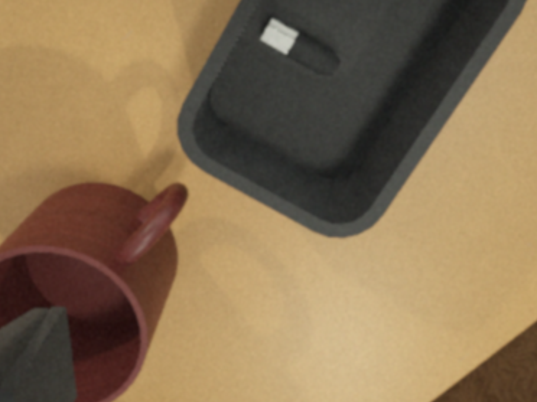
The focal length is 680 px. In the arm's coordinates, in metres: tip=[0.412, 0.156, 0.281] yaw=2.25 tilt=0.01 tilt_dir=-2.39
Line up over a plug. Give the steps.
Plug: pixel (302, 48)
Where the gripper would land: (324, 70)
Error right in the image ≈ -0.011 m
Error up in the image ≈ 0.012 m
Image right, in the arm's axes = (cos(yaw), sin(yaw)) = (cos(2.25), sin(2.25)) = (-0.628, 0.778)
Image up, in the arm's axes = (-sin(yaw), cos(yaw)) = (-0.778, -0.628)
Move = error right × image right + error up × image up = -0.011 × (-0.628, 0.778) + 0.012 × (-0.778, -0.628) = (-0.002, -0.016) m
Target = tip + move = (0.412, 0.156) + (-0.002, -0.016) = (0.410, 0.140) m
Length of the move = √((-0.002)² + (-0.016)²) = 0.016 m
Lined up before the move (within 0.02 m)? 0.016 < 0.02, so yes
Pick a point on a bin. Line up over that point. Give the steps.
Bin: pixel (381, 29)
Where the gripper would land: (324, 70)
Error right in the image ≈ 0.029 m
Error up in the image ≈ 0.019 m
Image right, in the arm's axes = (cos(yaw), sin(yaw)) = (cos(2.25), sin(2.25)) = (-0.628, 0.778)
Image up, in the arm's axes = (-sin(yaw), cos(yaw)) = (-0.778, -0.628)
Move = error right × image right + error up × image up = 0.029 × (-0.628, 0.778) + 0.019 × (-0.778, -0.628) = (-0.033, 0.011) m
Target = tip + move = (0.412, 0.156) + (-0.033, 0.011) = (0.379, 0.167) m
Length of the move = √((-0.033)² + 0.011²) = 0.035 m
Lined up before the move (within 0.02 m)? 0.035 ≥ 0.02, so no
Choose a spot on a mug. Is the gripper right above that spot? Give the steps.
Mug: pixel (81, 287)
Where the gripper would land: (324, 70)
Error right in the image ≈ -0.139 m
Error up in the image ≈ -0.127 m
Image right, in the arm's axes = (cos(yaw), sin(yaw)) = (cos(2.25), sin(2.25)) = (-0.628, 0.778)
Image up, in the arm's axes = (-sin(yaw), cos(yaw)) = (-0.778, -0.628)
Move = error right × image right + error up × image up = -0.139 × (-0.628, 0.778) + (-0.127) × (-0.778, -0.628) = (0.186, -0.028) m
Target = tip + move = (0.412, 0.156) + (0.186, -0.028) = (0.598, 0.128) m
Length of the move = √(0.186² + (-0.028)²) = 0.188 m
Lined up (within 0.02 m)? 0.188 ≥ 0.02, so no
